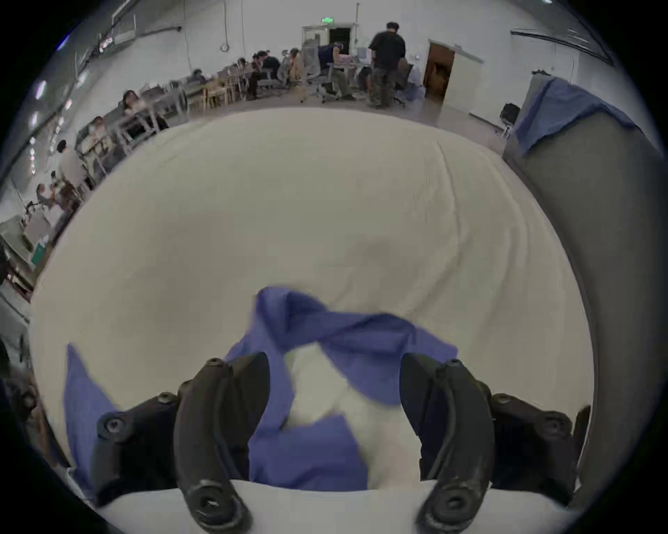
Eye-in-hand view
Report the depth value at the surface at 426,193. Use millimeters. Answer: 332 mm
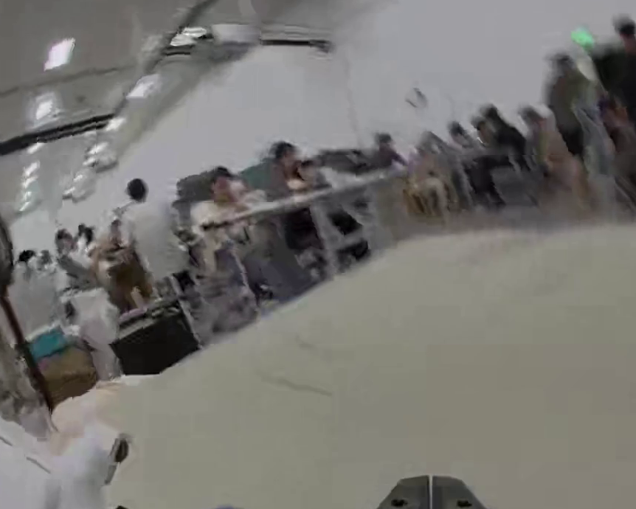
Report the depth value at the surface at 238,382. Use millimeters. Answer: 799 mm
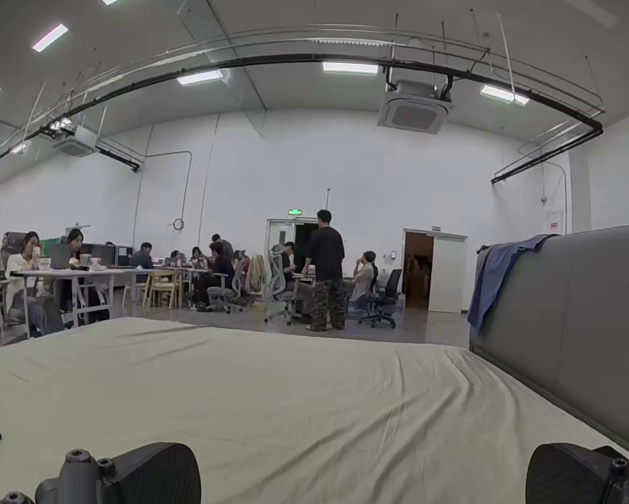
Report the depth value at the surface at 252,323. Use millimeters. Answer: 4216 mm
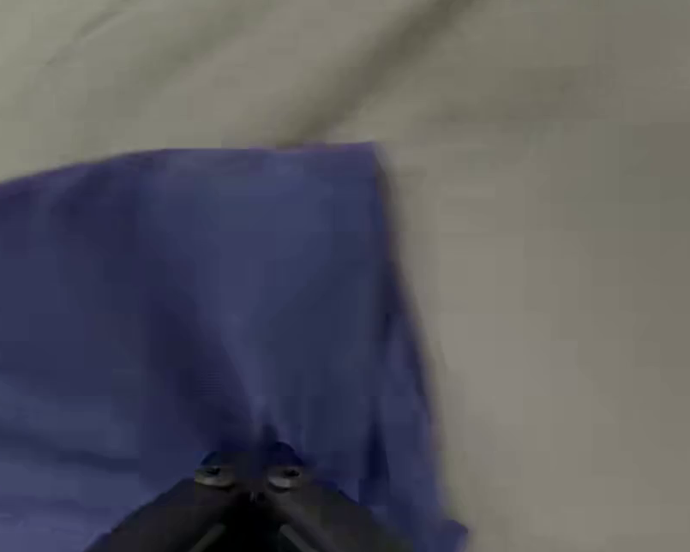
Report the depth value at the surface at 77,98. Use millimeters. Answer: 204 mm
